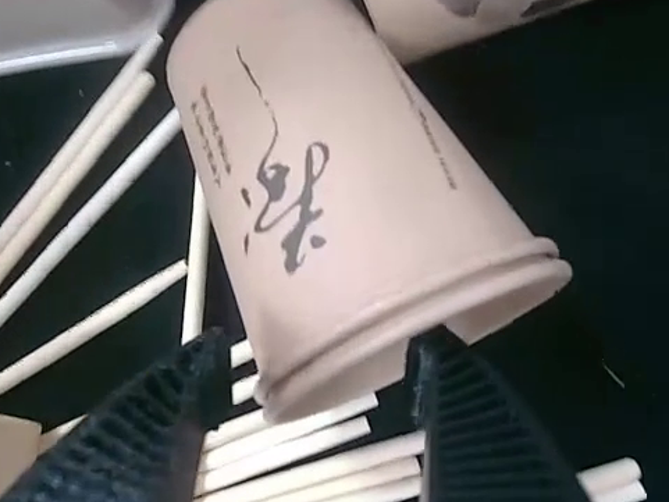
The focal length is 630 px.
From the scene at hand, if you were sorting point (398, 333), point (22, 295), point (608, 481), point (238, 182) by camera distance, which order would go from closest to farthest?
point (398, 333) < point (238, 182) < point (608, 481) < point (22, 295)

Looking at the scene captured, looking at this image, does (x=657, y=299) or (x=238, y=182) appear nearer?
(x=238, y=182)

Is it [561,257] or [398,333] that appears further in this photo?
[561,257]

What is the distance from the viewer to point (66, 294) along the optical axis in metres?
0.20

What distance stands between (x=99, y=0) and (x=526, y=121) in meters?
0.12

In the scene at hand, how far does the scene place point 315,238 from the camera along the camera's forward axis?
5.07 inches

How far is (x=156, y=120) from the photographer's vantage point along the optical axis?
20.1 centimetres

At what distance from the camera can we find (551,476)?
9.2 centimetres

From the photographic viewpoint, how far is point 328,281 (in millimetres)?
124

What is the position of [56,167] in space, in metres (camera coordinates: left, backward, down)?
(0.092, -0.203, -0.028)

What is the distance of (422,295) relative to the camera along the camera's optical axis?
0.385 ft

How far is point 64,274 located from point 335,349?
0.12 metres

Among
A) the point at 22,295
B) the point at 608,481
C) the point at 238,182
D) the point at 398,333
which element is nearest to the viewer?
the point at 398,333

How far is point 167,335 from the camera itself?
0.632 ft

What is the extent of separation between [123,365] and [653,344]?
0.15 metres

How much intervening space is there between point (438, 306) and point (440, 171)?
3.0cm

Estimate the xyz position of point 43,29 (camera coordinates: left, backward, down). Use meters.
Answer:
(0.088, -0.187, -0.067)

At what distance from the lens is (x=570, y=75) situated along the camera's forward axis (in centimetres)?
18.4

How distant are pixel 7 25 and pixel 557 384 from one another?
0.618 ft

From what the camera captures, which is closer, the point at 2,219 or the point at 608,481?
the point at 608,481

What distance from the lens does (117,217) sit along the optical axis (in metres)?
0.20

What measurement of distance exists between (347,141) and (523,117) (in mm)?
73

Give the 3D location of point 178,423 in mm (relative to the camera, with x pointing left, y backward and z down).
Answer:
(26, -102, 29)
